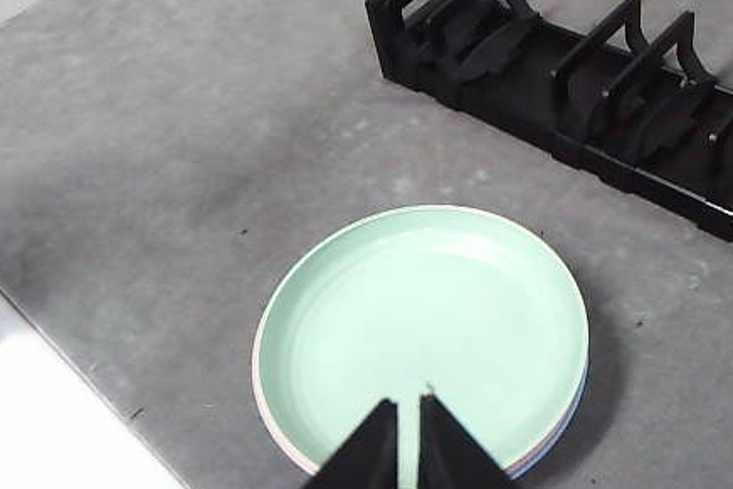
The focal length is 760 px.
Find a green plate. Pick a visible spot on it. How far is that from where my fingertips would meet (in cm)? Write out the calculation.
Where the fingertips would meet: at (411, 423), depth ≈ 12.3 cm
Green plate: at (446, 301), depth ≈ 49.4 cm
Forward = object depth − fingertip depth = 49.4 − 12.3 = 37.1 cm
Right of the fingertips ≈ 2.6 cm
Down from the fingertips ≈ 1.0 cm
Total distance = √(forward² + right² + down²) = √(37.1² + 2.6² + 1.0²) = 37.2 cm
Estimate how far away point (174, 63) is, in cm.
74.7
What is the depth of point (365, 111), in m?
0.650
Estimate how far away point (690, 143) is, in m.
0.545
